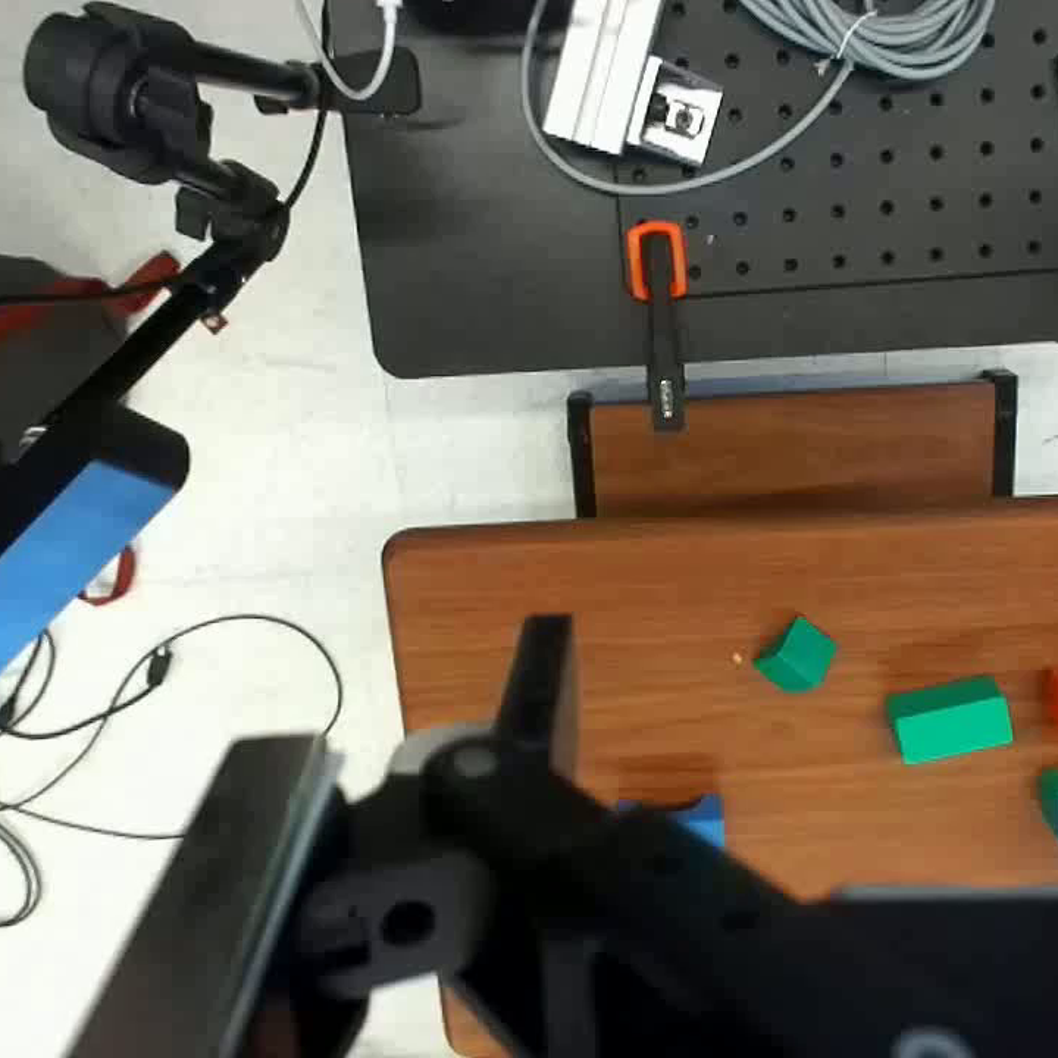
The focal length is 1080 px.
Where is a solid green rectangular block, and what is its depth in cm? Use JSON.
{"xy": [947, 717], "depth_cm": 59.0}
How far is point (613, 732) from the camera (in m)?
0.61
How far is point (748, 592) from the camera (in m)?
0.59
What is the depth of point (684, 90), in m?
0.55
